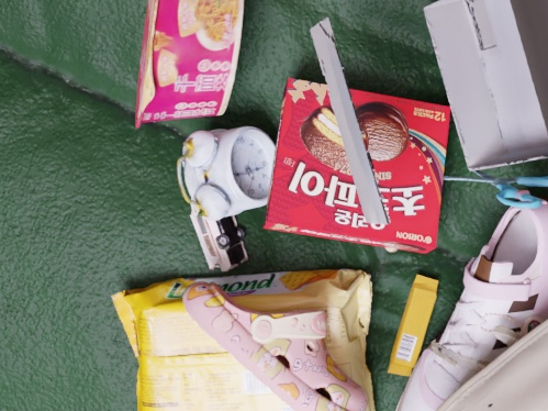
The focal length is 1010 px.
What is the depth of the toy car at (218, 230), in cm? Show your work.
Edge pixels: (181, 159), (220, 271)
Real span ≈ 11.4 cm
Span in the image = √((220 − 181)² + (271 − 159)²) = 119 px
Distance = focal length × real span / span in the image = 1010 × 11.4 / 119 = 96.8 cm
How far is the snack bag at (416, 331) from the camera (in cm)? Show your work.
Edge pixels: (428, 276), (398, 375)
Real span ≈ 10.0 cm
Span in the image = √((428 − 398)² + (375 − 276)²) = 103 px
Distance = focal length × real span / span in the image = 1010 × 10.0 / 103 = 98.1 cm
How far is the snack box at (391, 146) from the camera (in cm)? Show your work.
Edge pixels: (276, 153), (444, 181)
Real span ≈ 15.5 cm
Span in the image = √((444 − 276)² + (181 − 153)²) = 170 px
Distance = focal length × real span / span in the image = 1010 × 15.5 / 170 = 92.1 cm
